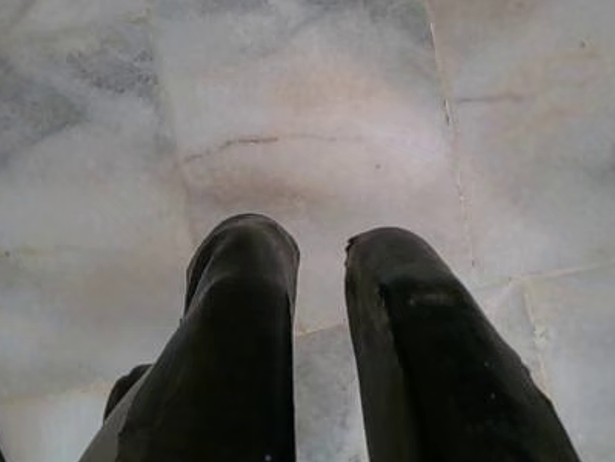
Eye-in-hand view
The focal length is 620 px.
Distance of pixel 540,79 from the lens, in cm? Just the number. 63.2
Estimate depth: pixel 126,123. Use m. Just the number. 0.629
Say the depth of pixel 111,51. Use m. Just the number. 0.625
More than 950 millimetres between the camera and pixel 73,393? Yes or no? No
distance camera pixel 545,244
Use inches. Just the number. 25.2
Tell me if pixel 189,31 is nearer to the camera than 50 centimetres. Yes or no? No
